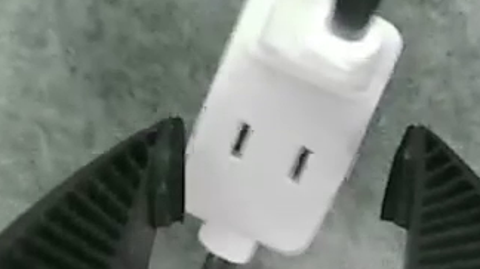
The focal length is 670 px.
Question: Would the plug at <289, 108> make it through a 4 cm-wide passage? Reply YES or NO.
Answer: YES.

Question: The two-slot socket at <298, 167> to the plug at <289, 108>, how far, in cm? Leave out the unit.
Answer: 1.1

